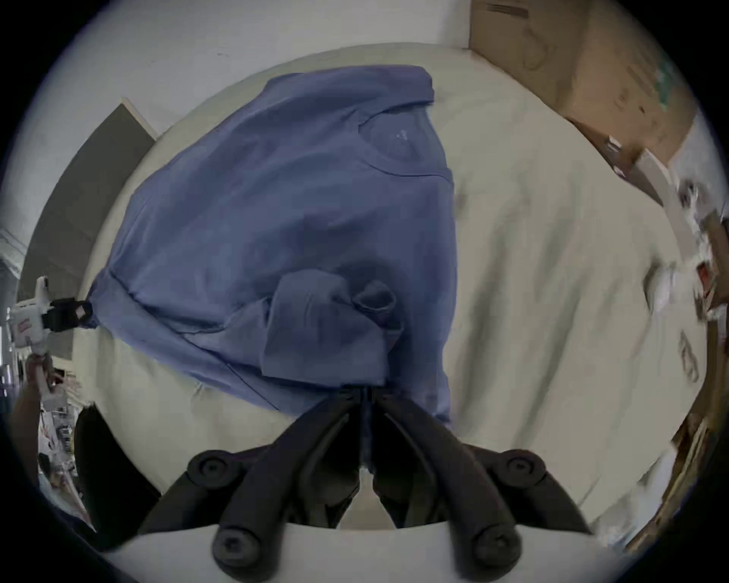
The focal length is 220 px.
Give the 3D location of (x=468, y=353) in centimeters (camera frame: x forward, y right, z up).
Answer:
(10.5, 5.6, -3.3)

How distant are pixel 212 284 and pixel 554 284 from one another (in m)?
0.24

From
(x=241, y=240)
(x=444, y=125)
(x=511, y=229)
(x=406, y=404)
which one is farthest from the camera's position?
(x=444, y=125)

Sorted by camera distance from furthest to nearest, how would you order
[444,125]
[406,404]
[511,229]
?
[444,125]
[511,229]
[406,404]

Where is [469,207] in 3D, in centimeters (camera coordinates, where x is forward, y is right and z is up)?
(13.3, 7.4, 6.0)

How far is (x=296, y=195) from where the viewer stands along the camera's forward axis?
0.15 meters

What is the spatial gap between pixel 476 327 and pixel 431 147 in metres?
0.15

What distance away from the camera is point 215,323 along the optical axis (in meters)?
0.13

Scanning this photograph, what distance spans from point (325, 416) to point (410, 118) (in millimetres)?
247

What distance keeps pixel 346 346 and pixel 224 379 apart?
90 millimetres

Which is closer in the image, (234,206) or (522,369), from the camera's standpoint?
(522,369)

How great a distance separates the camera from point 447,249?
0.405 ft

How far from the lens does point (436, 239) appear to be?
0.13 meters

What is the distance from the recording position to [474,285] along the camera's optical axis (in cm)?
11.6

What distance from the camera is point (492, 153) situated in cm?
14.8

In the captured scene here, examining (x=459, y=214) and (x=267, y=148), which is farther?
(x=267, y=148)

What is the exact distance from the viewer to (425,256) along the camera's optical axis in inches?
4.94

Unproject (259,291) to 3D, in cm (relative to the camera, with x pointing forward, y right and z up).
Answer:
(13.4, -7.0, 0.0)

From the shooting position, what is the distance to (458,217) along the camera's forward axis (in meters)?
0.13

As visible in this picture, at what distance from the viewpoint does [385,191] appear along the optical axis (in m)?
0.14

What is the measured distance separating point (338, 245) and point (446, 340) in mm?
87

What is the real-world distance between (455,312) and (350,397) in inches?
2.83

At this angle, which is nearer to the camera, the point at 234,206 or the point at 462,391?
the point at 462,391
